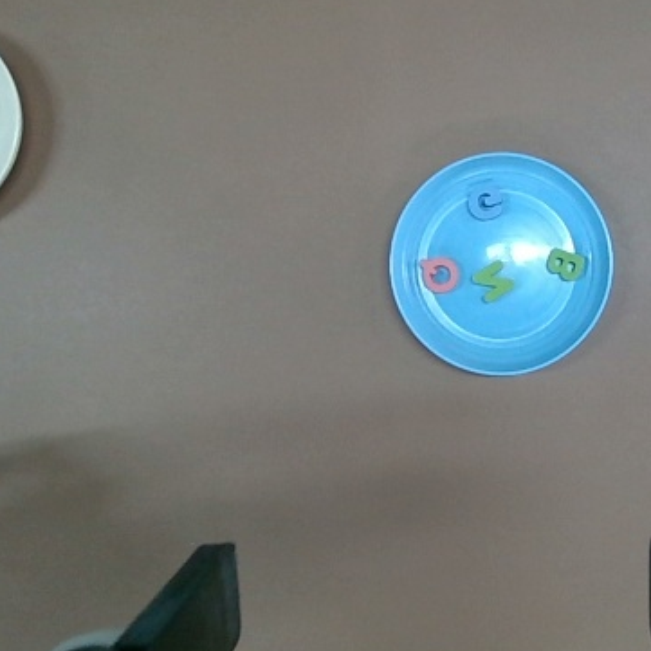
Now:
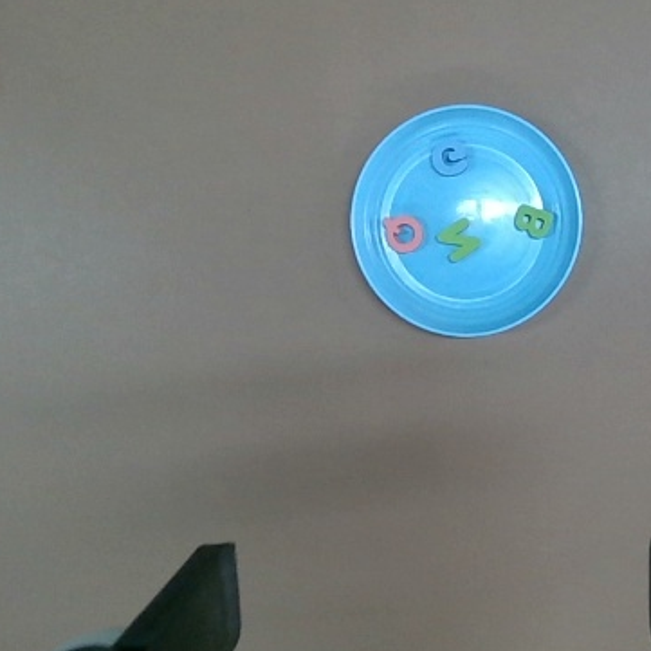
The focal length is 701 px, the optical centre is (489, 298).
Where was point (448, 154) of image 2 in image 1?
[483, 199]
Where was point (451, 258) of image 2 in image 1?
[485, 299]
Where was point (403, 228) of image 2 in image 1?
[439, 269]
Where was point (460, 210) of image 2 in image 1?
[495, 252]
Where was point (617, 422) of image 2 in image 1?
[646, 463]
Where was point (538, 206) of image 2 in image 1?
[570, 250]
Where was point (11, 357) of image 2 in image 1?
[62, 388]
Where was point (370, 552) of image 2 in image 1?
[400, 587]
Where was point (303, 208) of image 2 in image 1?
[344, 249]
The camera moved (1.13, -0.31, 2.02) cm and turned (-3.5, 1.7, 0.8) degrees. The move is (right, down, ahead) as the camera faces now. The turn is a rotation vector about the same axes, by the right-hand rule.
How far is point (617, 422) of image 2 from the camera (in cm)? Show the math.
Same point in image 1: (646, 463)
Lens distortion: small
Corrected for the turn = (646, 463) rotated by (3.5, -1.7, -0.8) degrees = (624, 416)
Disparity in x = 624 - 617 = 7 px, too small to triangulate
Estimated depth ≈ 62.9 cm
